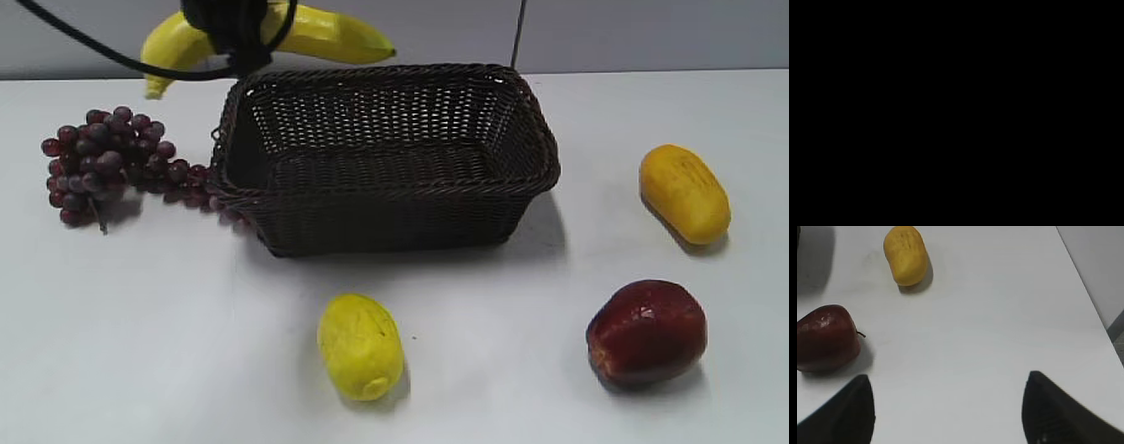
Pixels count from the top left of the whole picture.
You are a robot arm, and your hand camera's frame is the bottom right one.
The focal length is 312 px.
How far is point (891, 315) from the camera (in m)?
0.46
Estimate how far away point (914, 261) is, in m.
0.46
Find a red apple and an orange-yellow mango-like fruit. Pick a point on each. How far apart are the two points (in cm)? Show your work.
Red apple: at (820, 339), depth ≈ 35.2 cm
Orange-yellow mango-like fruit: at (905, 254), depth ≈ 46.8 cm
Offset in the image plane ≈ 14.6 cm
Depth offset = 46.8 - 35.2 = 11.6 cm
Total distance = sqrt(offset in the image plane^2 + depth offset^2) = sqrt(14.6^2 + 11.6^2) = 18.6 cm
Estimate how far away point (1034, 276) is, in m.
0.51
